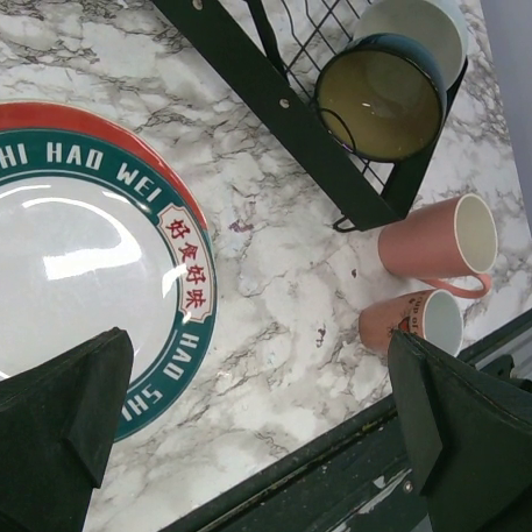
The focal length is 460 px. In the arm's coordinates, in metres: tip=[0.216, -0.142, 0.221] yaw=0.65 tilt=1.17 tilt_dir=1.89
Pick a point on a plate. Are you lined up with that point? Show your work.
Plate: at (51, 232)
Spot straight below the gripper: (83, 358)
Error right in the image ≈ -0.031 m
Error up in the image ≈ 0.079 m
Image right, in the arm's axes = (cos(yaw), sin(yaw)) = (cos(0.65), sin(0.65)) = (0.796, 0.605)
Image up, in the arm's axes = (-sin(yaw), cos(yaw)) = (-0.605, 0.796)
Move = error right * image right + error up * image up = -0.031 * (0.796, 0.605) + 0.079 * (-0.605, 0.796) = (-0.072, 0.044) m
Target = tip + move = (0.216, -0.142) + (-0.072, 0.044) = (0.144, -0.098) m
Distance to move = sqrt((-0.072)^2 + 0.044^2) = 0.084 m
Lined up (within 0.02 m)? 0.084 >= 0.02, so no
